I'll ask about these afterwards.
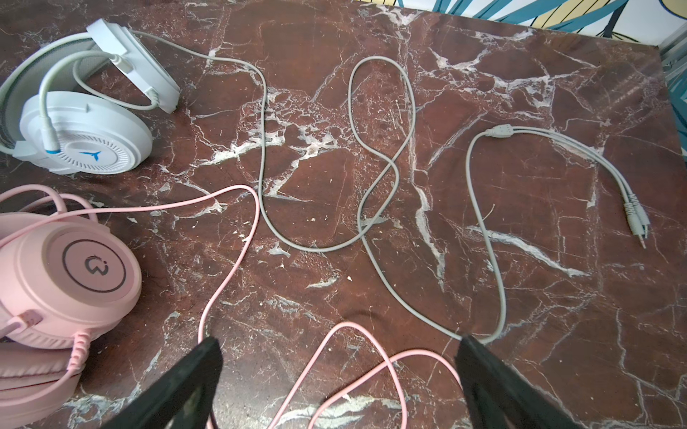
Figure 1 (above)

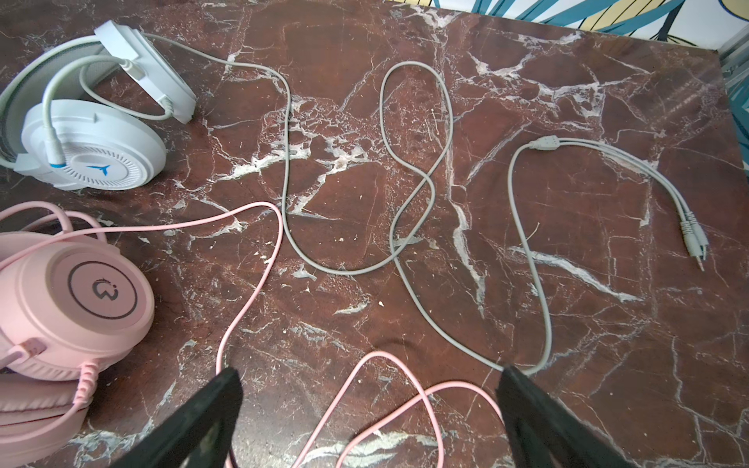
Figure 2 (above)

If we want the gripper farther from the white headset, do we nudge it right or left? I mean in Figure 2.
right
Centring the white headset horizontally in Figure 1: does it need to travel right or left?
right
